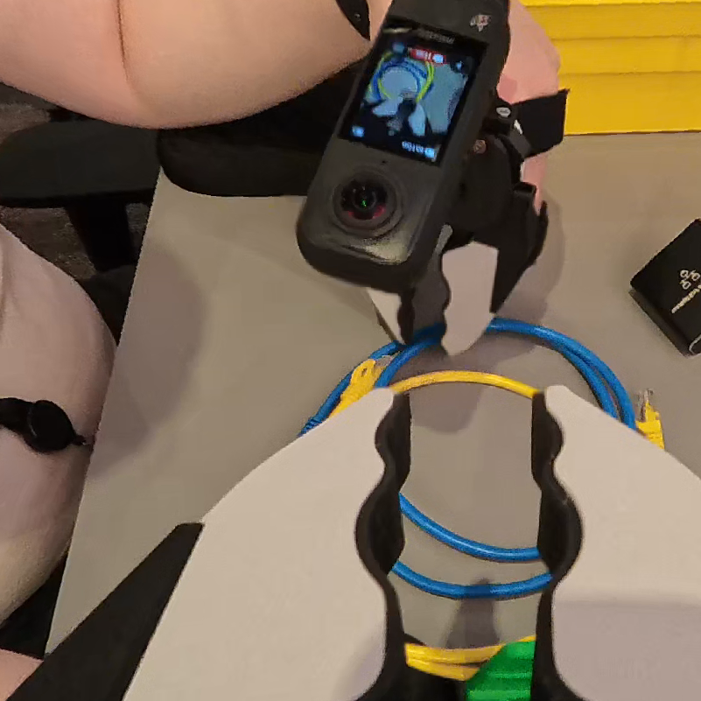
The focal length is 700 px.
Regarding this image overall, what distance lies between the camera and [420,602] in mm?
329

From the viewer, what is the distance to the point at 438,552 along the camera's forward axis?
0.341 m

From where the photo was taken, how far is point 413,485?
1.197 ft

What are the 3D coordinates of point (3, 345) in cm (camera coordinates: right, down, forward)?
(-19.8, 0.2, 46.9)

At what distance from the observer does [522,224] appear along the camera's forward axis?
1.021ft

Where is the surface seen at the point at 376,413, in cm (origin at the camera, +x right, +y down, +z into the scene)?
(0.5, 1.1, 11.9)

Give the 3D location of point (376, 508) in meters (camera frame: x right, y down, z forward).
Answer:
(0.004, 0.023, 0.098)

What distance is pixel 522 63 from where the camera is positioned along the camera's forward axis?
316 mm

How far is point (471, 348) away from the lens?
0.408 metres

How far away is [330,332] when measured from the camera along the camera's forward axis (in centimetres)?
42.9

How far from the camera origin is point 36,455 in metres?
0.459

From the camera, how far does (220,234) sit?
1.590 ft
